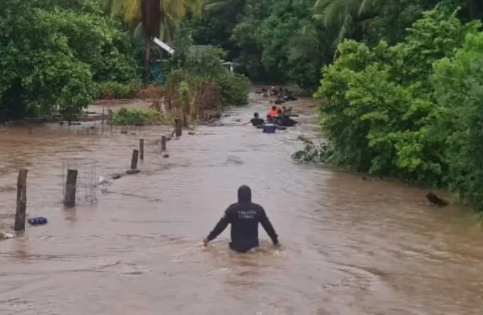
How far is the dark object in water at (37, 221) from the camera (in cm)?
1447.7
